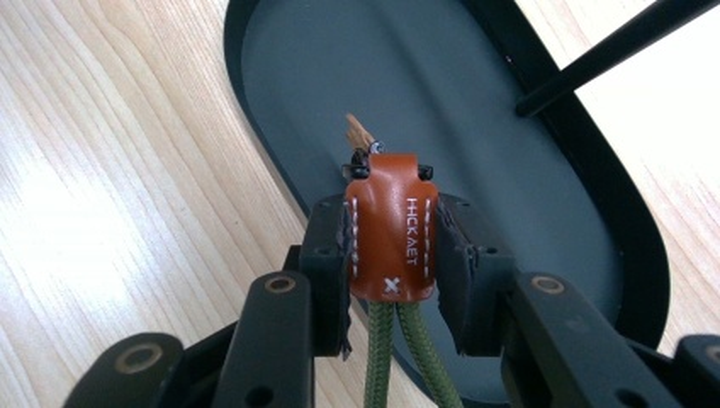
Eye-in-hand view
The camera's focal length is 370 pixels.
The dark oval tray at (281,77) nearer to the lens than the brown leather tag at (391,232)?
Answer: no
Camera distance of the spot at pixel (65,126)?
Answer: approximately 21.0 centimetres
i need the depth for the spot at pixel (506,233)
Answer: approximately 21.6 centimetres
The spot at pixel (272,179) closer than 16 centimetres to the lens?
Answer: no
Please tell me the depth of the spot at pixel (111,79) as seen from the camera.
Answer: approximately 21.3 centimetres
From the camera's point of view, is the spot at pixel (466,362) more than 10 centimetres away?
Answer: yes
